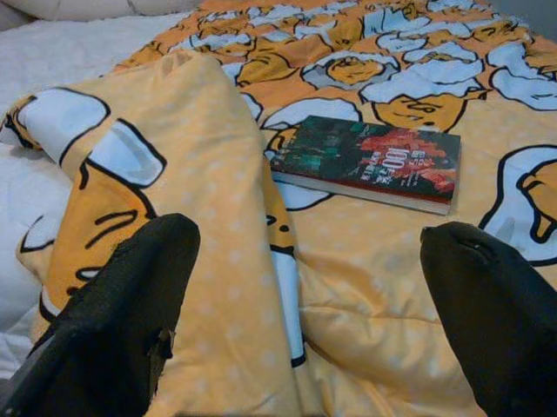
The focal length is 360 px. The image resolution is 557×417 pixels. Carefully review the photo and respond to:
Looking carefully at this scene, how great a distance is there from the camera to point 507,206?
337 millimetres

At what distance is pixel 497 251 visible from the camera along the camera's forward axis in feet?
0.25

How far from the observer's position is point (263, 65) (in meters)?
0.66

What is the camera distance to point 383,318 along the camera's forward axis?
0.28 meters

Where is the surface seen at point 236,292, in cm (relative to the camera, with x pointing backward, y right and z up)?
(-26.4, -3.4, -6.3)

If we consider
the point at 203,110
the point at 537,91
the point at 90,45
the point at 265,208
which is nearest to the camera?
the point at 265,208

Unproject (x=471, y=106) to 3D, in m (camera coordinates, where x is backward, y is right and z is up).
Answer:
(-0.496, 0.269, 0.146)

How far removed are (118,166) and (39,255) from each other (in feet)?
0.39

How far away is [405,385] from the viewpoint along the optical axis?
26.6cm

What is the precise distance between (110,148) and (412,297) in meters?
0.32

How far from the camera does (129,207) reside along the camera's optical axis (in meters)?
0.32

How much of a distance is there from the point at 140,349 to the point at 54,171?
0.50 meters

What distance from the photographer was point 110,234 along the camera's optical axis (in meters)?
0.30

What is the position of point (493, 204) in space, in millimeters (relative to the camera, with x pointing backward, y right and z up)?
(-340, 206, 4)

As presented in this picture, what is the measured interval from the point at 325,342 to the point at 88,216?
9.08 inches

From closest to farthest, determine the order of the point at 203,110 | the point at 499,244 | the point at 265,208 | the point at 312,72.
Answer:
the point at 499,244
the point at 265,208
the point at 203,110
the point at 312,72

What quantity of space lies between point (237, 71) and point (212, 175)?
398 mm

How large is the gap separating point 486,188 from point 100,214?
1.229 feet

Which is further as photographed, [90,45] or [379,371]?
[90,45]

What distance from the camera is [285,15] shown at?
3.401 ft

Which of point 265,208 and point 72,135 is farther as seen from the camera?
point 72,135

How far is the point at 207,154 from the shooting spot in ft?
1.13

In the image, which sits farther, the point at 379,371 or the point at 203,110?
the point at 203,110
